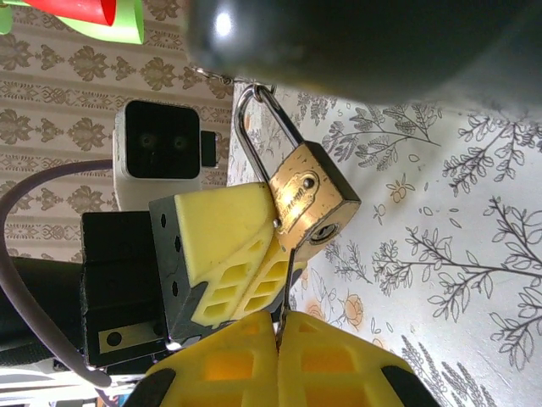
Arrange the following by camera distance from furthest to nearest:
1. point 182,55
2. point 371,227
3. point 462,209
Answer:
point 182,55
point 371,227
point 462,209

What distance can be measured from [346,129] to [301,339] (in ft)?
0.481

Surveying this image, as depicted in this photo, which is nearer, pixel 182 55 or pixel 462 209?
pixel 462 209

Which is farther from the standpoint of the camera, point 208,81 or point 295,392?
point 208,81

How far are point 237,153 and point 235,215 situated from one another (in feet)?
1.584

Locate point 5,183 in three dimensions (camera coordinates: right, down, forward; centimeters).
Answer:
(-54.6, -4.0, 66.5)

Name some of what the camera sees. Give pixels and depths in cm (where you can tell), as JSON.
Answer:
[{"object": "padlock", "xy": [309, 199], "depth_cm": 9.6}, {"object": "key", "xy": [288, 284]}]

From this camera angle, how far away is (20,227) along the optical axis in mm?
685

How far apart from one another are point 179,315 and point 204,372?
0.188ft

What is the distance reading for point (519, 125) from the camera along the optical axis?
9.3 centimetres

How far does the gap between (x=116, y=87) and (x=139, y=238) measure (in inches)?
25.58

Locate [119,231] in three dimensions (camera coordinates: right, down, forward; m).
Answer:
(-0.071, 0.013, 0.152)

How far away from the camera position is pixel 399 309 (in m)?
0.140

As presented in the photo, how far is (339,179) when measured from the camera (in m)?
0.095

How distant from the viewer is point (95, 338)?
141mm

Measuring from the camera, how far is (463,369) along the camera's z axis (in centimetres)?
10.8

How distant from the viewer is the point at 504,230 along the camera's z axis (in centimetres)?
9.6

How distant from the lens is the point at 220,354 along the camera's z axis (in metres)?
0.071
